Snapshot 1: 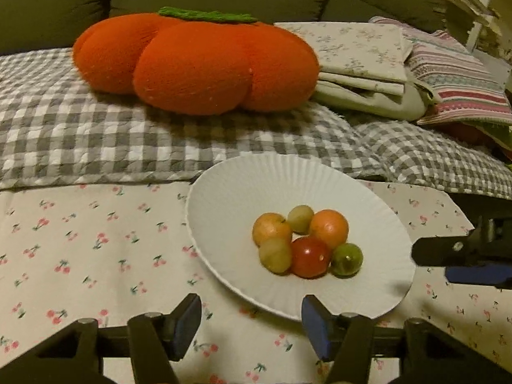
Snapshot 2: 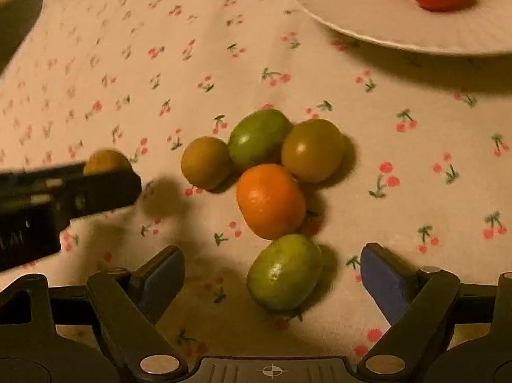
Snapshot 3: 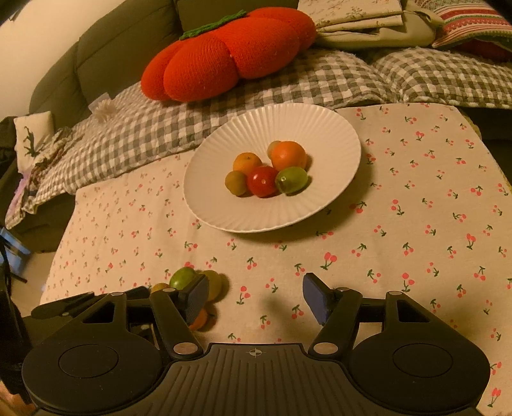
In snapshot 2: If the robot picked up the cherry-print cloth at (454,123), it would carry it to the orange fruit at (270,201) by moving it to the left in the frame.
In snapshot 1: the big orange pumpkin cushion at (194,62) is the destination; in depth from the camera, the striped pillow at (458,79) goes closer
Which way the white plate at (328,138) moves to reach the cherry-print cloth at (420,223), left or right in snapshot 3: right.
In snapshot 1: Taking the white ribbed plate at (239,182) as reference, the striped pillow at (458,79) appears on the right side in the photo.
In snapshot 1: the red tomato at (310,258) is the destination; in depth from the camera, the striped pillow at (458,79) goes closer
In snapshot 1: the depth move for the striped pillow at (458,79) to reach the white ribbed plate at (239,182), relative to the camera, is closer
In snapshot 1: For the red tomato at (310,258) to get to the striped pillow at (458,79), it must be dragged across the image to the right.
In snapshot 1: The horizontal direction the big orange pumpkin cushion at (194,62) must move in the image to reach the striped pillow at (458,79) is right.
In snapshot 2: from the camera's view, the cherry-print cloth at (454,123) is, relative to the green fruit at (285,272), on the right.
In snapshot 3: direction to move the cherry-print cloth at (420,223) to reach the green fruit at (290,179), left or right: left
